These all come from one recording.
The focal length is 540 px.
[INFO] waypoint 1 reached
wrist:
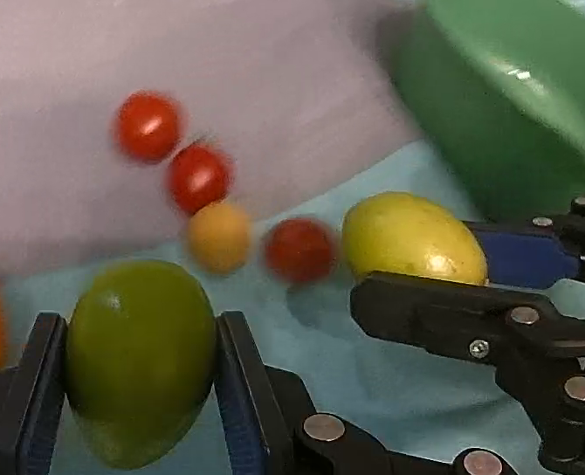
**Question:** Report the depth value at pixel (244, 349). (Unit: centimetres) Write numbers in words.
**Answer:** ten centimetres

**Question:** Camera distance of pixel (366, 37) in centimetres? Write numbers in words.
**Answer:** thirty-three centimetres

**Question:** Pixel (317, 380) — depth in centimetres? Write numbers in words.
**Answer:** twenty centimetres

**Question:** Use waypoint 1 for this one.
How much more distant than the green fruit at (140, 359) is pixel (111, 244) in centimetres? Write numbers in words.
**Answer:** eleven centimetres

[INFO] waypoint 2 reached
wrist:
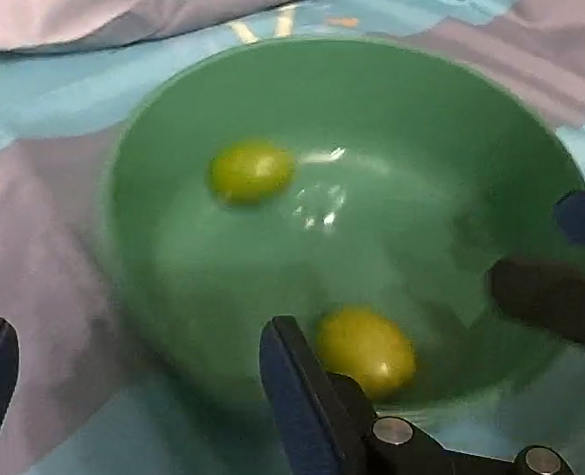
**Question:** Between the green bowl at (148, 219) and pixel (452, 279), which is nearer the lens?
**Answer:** the green bowl at (148, 219)

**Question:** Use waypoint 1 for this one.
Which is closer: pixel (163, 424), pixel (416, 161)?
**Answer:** pixel (163, 424)

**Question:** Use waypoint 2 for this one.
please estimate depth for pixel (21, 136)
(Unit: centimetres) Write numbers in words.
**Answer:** twenty-nine centimetres

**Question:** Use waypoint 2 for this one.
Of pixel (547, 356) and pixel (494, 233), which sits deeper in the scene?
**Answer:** pixel (494, 233)

